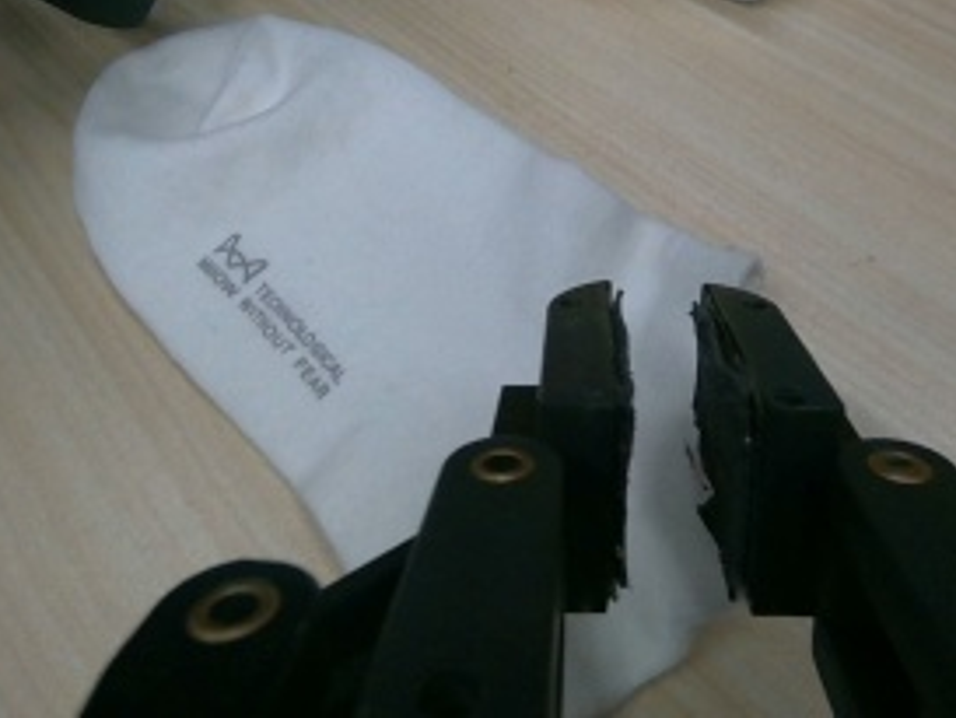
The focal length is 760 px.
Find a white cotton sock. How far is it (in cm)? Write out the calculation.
Pixel: (341, 236)
Opposite edges: (304, 502), (538, 153)
Size in pixels = √((538 - 304)² + (502 - 153)²) = 420 px
Actual size ≈ 8.4 cm
Depth = focal length · actual size / size in pixels = 760 · 8.4 / 420 = 15.2 cm
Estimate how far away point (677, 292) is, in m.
0.139
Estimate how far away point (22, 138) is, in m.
0.182
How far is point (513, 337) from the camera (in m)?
0.146
